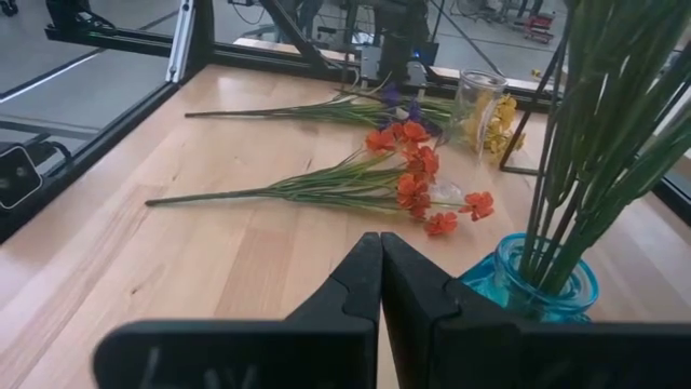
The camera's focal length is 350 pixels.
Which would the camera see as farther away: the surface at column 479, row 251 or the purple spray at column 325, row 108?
The purple spray at column 325, row 108
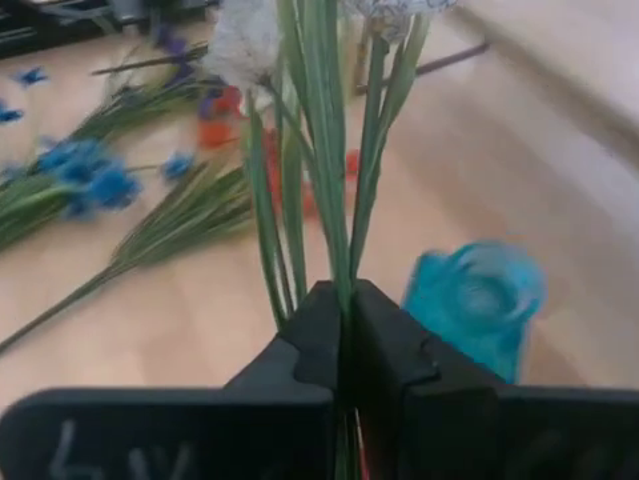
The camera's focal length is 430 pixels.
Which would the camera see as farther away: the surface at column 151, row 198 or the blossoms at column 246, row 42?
The surface at column 151, row 198
